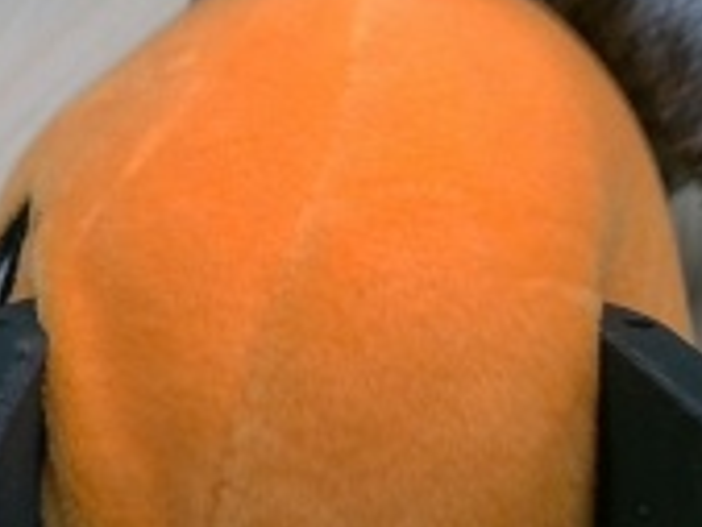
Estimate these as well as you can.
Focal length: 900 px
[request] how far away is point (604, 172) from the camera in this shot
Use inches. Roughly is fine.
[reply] 4 in
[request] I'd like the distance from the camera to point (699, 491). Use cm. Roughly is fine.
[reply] 7 cm
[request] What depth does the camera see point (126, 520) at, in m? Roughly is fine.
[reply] 0.07 m
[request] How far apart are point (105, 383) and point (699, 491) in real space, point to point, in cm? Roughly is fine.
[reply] 5 cm
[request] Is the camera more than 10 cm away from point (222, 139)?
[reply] no
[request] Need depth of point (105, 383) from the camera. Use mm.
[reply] 78 mm
